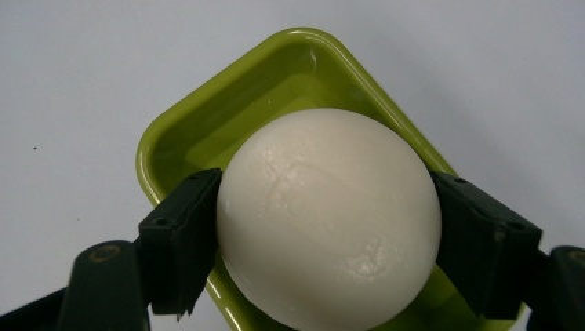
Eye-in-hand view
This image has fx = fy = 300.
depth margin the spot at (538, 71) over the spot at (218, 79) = 2.4 centimeters
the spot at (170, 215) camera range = 6.6 centimeters
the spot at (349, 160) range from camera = 7.0 centimeters
